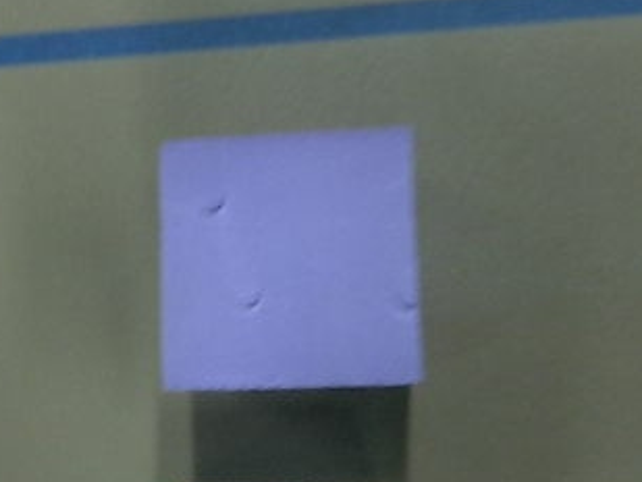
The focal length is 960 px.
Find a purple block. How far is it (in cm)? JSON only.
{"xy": [287, 229], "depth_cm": 22.7}
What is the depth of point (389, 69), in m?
0.29
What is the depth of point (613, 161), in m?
0.28
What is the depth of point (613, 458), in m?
0.27
